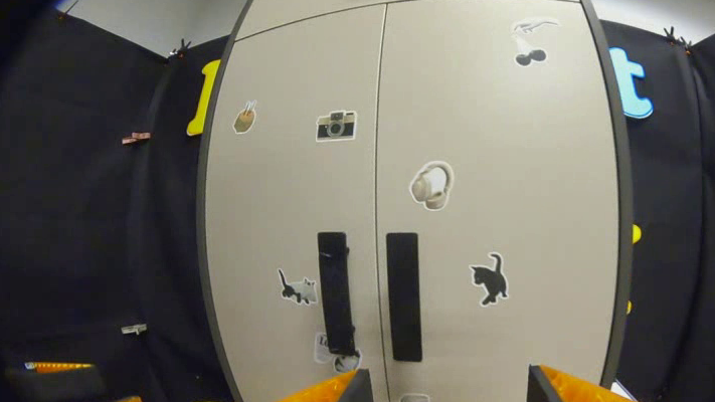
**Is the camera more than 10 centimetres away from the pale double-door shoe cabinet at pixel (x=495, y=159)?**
Yes.

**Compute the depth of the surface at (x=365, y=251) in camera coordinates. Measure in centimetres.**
33.4 centimetres.

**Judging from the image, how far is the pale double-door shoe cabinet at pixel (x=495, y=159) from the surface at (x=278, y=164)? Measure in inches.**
9.8 inches.

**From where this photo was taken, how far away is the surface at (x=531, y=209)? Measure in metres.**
0.271 metres.

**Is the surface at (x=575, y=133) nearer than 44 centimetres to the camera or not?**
Yes.

